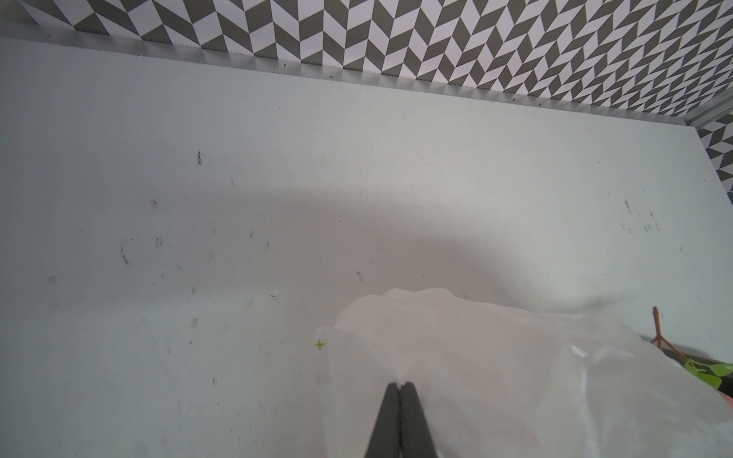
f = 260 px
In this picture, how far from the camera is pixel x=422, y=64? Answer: 12.9 inches
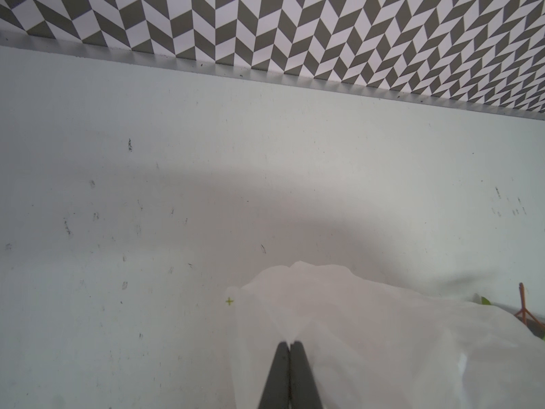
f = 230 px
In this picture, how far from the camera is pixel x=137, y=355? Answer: 7.6 inches
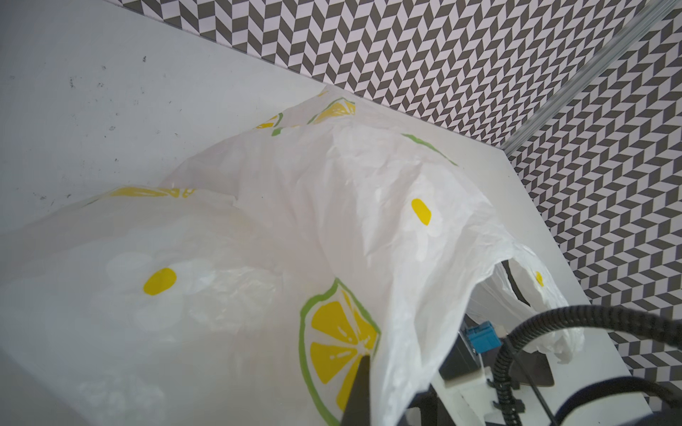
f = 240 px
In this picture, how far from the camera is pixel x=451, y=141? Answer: 25.9 inches
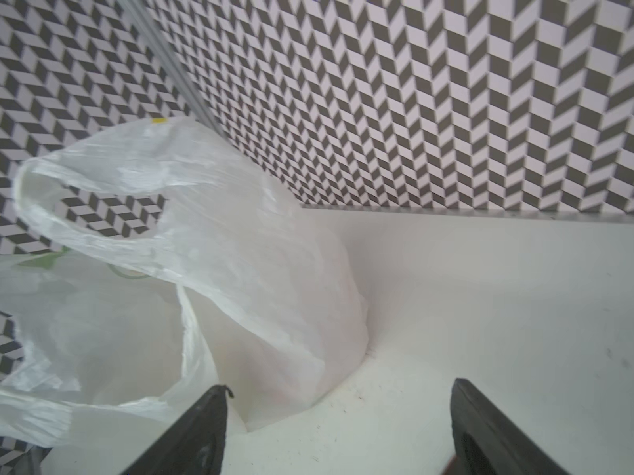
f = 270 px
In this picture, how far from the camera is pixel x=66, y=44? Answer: 18.2 inches
